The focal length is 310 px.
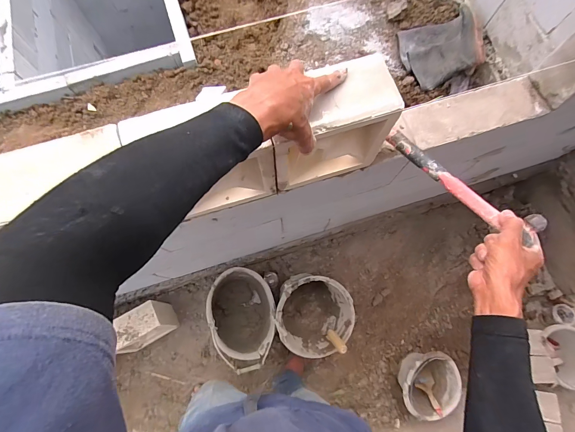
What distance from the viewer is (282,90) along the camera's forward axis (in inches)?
13.97

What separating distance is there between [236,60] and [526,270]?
156.6 cm

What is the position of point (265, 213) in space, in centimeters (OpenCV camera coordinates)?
(-7.6, -1.0, 106.2)

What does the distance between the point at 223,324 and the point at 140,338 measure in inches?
11.39

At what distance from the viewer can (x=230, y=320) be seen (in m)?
1.17

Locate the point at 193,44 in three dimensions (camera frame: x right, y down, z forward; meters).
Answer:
(-0.481, -0.871, 1.584)

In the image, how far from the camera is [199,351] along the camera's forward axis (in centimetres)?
122.7

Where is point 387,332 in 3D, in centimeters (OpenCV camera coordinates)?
(43.8, 50.8, 135.6)

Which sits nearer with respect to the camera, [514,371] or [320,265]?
[514,371]

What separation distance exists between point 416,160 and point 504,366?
33.0 centimetres

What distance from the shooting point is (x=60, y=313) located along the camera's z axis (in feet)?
0.55

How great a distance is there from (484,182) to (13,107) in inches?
84.14

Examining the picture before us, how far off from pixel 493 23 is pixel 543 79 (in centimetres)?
80.7

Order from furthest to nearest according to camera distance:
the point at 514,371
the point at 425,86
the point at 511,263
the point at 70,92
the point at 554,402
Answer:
the point at 70,92
the point at 425,86
the point at 554,402
the point at 511,263
the point at 514,371

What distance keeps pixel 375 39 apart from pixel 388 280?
3.505 ft

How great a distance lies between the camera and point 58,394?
5.69 inches

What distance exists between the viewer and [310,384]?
49.89 inches

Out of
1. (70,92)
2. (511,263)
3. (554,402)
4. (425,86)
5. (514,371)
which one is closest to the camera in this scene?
(514,371)

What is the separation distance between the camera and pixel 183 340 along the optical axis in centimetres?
124.0

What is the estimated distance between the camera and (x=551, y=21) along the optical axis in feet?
3.38

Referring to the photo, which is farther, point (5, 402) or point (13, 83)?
point (13, 83)

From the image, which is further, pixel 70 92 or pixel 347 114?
pixel 70 92

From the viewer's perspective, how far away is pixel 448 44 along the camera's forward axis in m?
1.31
